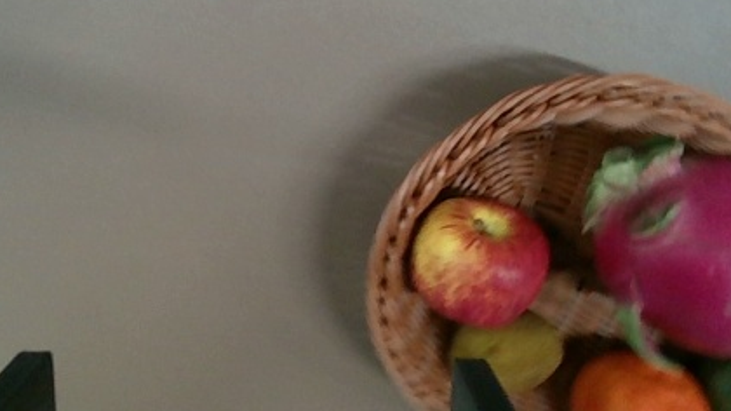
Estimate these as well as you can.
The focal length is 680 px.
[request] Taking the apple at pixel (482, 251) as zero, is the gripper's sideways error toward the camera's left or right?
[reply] Left
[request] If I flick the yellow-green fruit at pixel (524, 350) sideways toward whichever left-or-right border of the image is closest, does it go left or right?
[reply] Right
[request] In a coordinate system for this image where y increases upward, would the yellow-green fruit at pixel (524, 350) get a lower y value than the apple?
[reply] Yes
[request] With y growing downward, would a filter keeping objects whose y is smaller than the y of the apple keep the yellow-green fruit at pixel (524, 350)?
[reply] No
